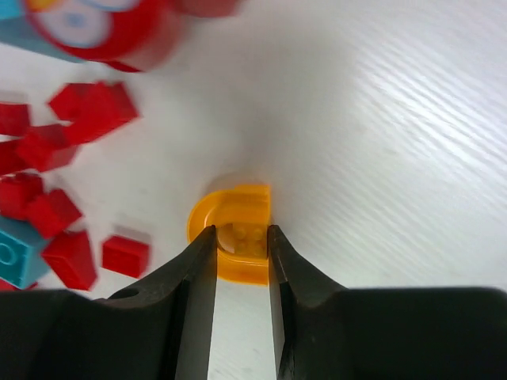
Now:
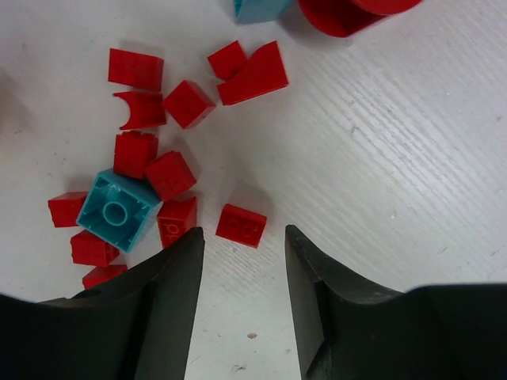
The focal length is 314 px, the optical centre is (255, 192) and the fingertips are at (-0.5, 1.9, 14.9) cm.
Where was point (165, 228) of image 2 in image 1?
[54, 263]
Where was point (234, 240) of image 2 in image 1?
[118, 270]
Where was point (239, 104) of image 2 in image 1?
[101, 141]
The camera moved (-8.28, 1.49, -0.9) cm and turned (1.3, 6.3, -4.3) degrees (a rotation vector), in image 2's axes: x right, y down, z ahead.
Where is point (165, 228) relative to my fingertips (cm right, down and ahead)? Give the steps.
In image 1: (54, 263)
Lens distortion: small
Without the rotation = (54, 263) rotated by (-1.3, -6.3, 4.3) degrees = (-5, 259)
Disparity in x = -5 − 165 = -170 px
Pixels from centre = -5 − 255 = -260 px
Depth = (focal length × move right − pixels from centre × move ahead) / disparity = (314 × (-8.28) − (-260) × (-0.9)) / (-170) = (-2599.92 − 234) / (-170) = -2833.92 / (-170) = 16.7 cm
Right of the camera = (x − centre x) × depth / focal length = (165 − 255) × 16.7 / 314 = -4.8 cm
Down from the camera = (y − centre y) × depth / focal length = (228 − 192) × 16.7 / 314 = 1.9 cm
From the fingertips = (right, down, depth) − fingertips = (-4.8, 1.9, 16.7) − (-0.5, 1.9, 14.9) = (-4.3, 0.0, 1.8) cm
Would the fingertips close on that exact spot? maybe
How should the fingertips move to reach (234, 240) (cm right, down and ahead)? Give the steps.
In image 1: (118, 270)
Lens distortion: small
Without the rotation = (118, 270) rotated by (-1.3, -6.3, 4.3) degrees = (67, 270)
Disparity in x = 67 − 234 = -167 px
Pixels from centre = 67 − 255 = -188 px
Depth = (focal length × move right − pixels from centre × move ahead) / disparity = (314 × (-8.28) − (-188) × (-0.9)) / (-167) = (-2599.92 − 169.2) / (-167) = -2769.12 / (-167) = 16.6 cm
Right of the camera = (x − centre x) × depth / focal length = (234 − 255) × 16.6 / 314 = -1.1 cm
Down from the camera = (y − centre y) × depth / focal length = (240 − 192) × 16.6 / 314 = 2.5 cm
From the fingertips = (right, down, depth) − fingertips = (-1.1, 2.5, 16.6) − (-0.5, 1.9, 14.9) = (-0.6, 0.6, 1.7) cm
Would the fingertips close on that exact spot? maybe
